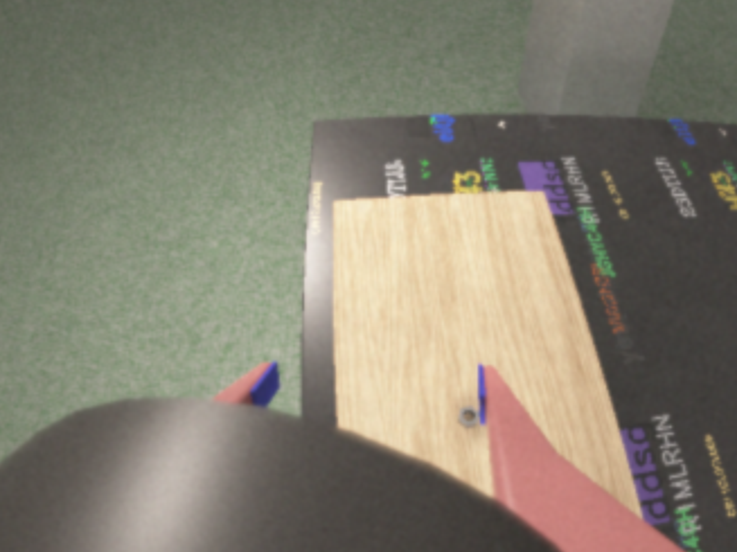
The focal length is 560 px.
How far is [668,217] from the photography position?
1.892ft

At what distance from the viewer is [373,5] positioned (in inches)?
87.75

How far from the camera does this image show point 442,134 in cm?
67.7

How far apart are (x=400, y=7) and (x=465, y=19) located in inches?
11.45

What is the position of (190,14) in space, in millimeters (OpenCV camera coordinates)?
(-857, -1186, 2300)

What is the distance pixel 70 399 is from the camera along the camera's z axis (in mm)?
1166

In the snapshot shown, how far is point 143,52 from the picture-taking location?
6.921 feet

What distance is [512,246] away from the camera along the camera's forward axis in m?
0.56

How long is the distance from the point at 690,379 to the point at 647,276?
0.410 feet

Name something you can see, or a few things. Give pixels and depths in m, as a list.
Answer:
- nut (467, 411): 0.446 m

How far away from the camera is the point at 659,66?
6.287ft

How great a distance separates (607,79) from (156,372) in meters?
1.33

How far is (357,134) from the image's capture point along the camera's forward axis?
0.68 meters

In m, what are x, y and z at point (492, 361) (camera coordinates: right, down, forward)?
(0.109, 0.076, 0.479)
